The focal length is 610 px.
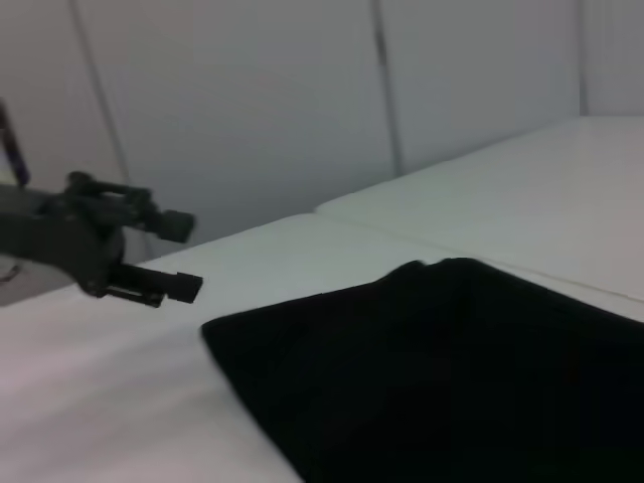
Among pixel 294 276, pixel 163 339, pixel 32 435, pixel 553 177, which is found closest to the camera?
pixel 32 435

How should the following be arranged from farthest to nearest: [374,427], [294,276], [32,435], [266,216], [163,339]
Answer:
[266,216]
[294,276]
[163,339]
[32,435]
[374,427]

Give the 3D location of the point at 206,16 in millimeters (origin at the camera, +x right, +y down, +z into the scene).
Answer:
(-158, -295, 801)

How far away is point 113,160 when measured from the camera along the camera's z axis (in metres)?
0.808

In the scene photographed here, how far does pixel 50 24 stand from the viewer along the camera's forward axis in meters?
0.751

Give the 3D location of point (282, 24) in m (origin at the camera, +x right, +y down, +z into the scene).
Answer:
(-0.063, -0.300, 0.843)

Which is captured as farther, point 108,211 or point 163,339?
point 163,339

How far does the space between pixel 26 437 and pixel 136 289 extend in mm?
120

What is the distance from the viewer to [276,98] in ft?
2.844

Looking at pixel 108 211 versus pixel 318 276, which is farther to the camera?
pixel 318 276

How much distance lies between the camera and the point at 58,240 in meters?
0.381

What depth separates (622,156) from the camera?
0.821 m

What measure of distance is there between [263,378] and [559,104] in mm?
873

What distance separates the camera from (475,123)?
101.8 cm

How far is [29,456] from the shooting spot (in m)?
0.386

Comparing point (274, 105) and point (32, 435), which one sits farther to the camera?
point (274, 105)

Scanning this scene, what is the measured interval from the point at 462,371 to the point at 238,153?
22.08 inches

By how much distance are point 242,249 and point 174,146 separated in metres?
0.204

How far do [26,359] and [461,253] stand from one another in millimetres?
401

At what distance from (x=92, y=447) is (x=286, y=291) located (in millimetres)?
233

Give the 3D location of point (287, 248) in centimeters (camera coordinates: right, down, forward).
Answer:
(-4.7, 0.6, 69.9)

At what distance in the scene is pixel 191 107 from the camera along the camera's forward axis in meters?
0.824

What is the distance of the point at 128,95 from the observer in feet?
2.593
